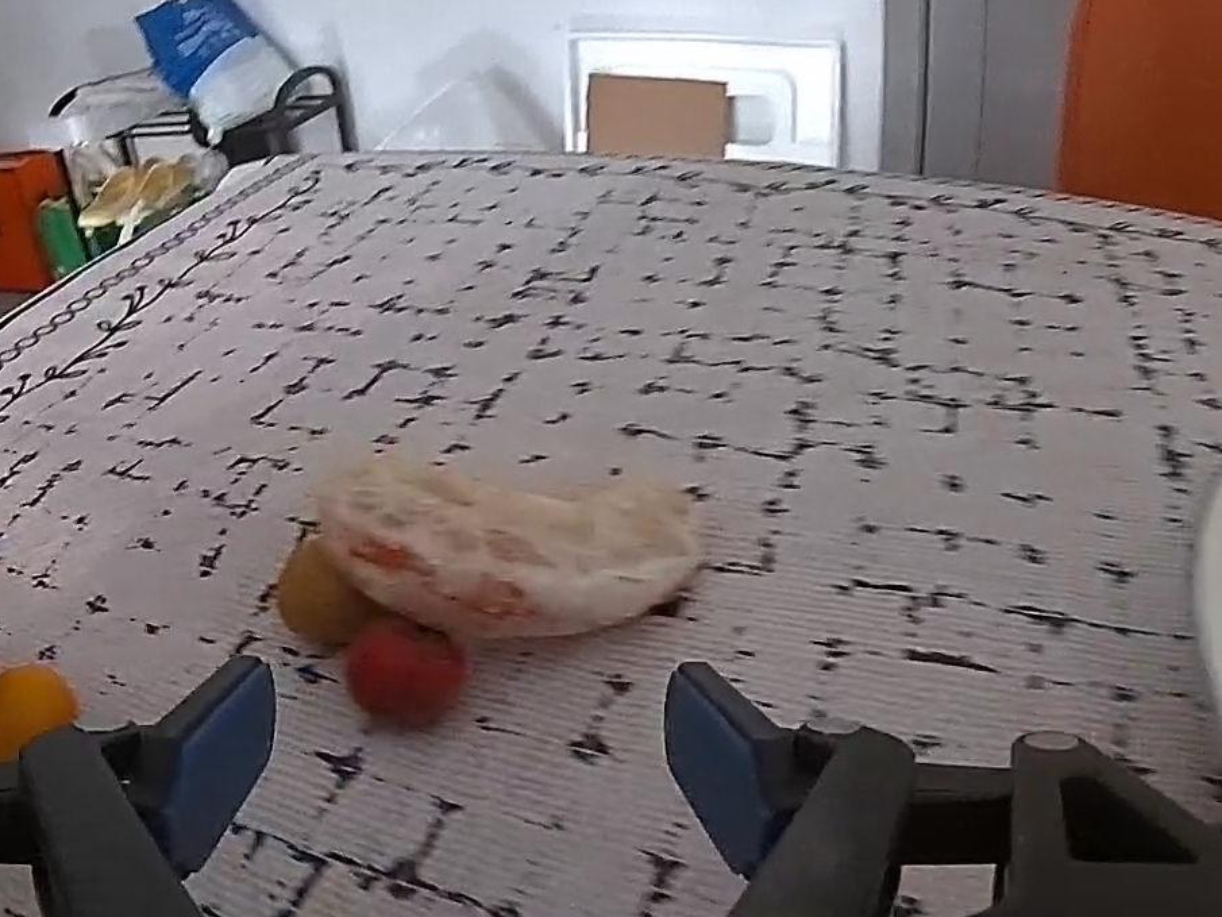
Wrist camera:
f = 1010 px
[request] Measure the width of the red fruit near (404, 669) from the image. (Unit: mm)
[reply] Roughly 22 mm.
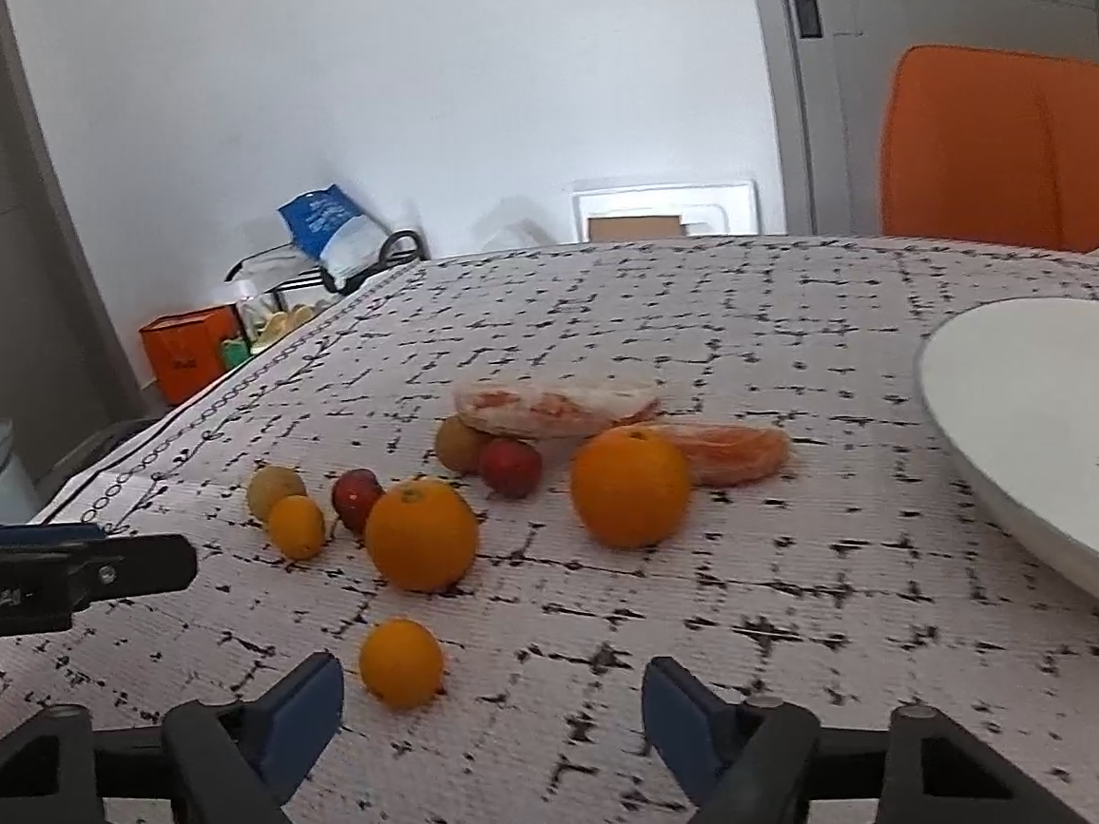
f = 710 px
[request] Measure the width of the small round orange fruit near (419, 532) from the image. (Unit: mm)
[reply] Roughly 33 mm.
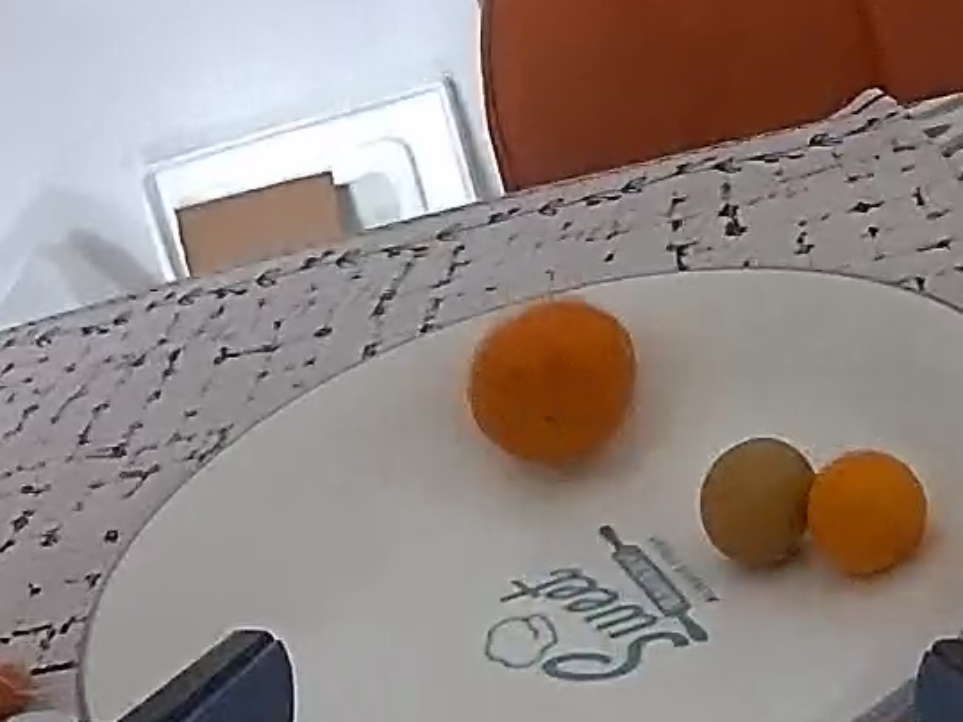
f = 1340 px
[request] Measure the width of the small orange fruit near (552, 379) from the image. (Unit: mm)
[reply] Roughly 39 mm.
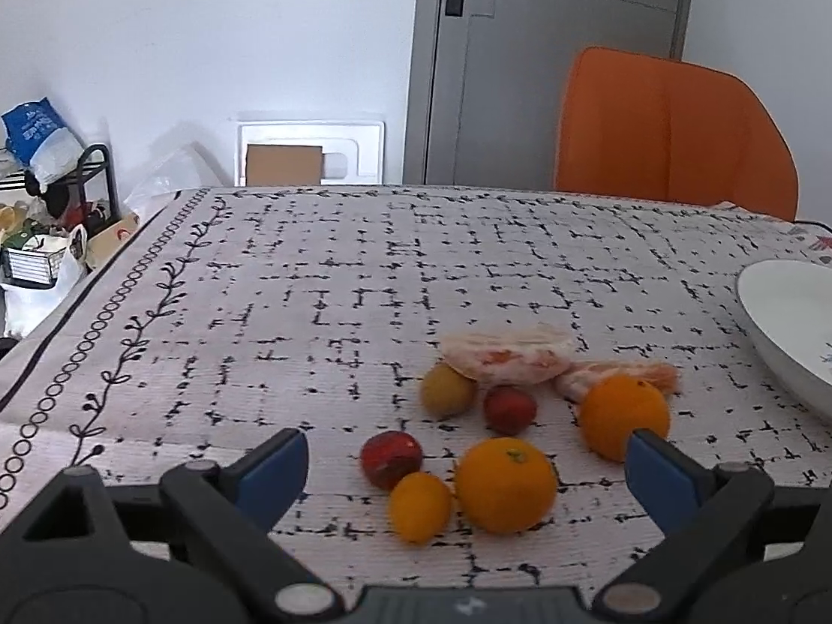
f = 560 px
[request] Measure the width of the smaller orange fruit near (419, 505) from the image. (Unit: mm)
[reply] Roughly 22 mm.
